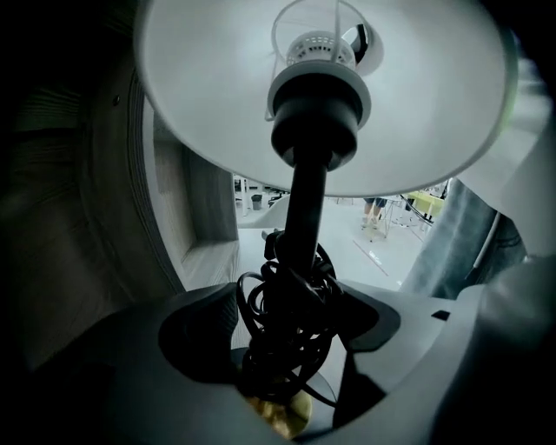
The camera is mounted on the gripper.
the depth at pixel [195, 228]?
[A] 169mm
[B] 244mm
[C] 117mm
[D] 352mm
D

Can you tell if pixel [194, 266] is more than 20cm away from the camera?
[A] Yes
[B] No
A

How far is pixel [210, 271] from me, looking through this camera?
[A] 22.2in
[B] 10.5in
B

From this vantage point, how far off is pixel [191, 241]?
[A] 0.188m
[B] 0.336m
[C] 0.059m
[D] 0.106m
B

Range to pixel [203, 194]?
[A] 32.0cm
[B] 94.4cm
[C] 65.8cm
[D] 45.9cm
A

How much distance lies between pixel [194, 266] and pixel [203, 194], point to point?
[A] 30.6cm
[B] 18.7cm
B

